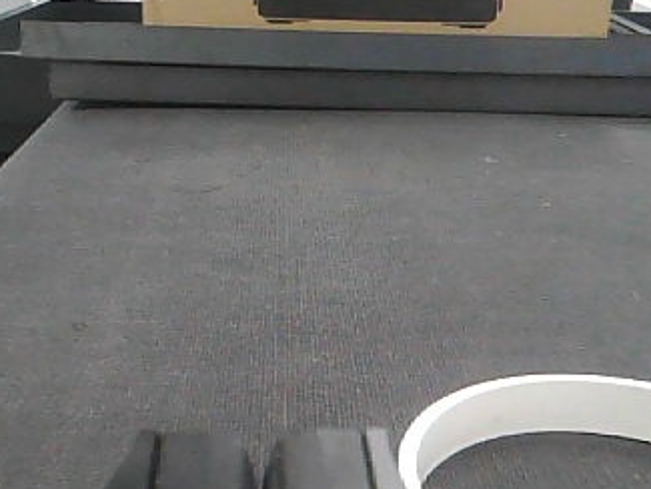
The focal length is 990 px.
Find the black mat. Give the pixel, then the depth in centimetres. [223, 239], 64 centimeters
